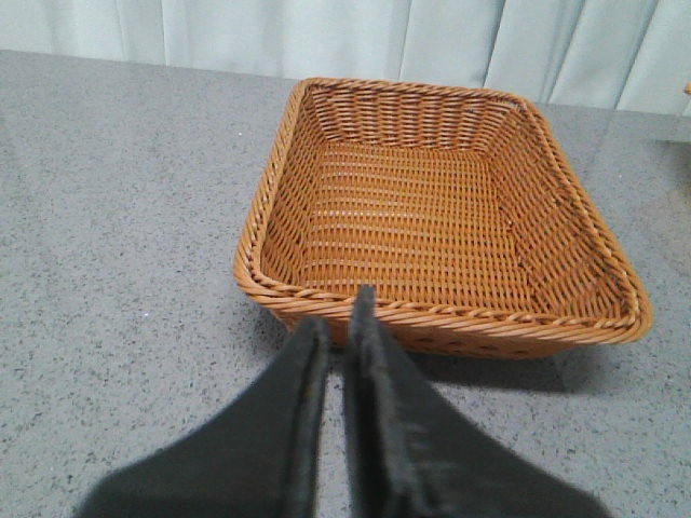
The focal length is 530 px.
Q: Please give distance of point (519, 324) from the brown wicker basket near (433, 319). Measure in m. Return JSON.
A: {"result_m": 0.046}
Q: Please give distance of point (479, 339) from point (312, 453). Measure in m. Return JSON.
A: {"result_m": 0.229}
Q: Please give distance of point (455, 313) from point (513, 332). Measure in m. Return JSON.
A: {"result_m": 0.031}
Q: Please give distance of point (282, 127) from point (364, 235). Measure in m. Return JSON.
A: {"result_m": 0.115}
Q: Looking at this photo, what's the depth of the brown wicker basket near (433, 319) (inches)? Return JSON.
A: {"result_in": 11.0}
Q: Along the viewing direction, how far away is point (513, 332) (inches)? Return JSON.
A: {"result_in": 11.0}
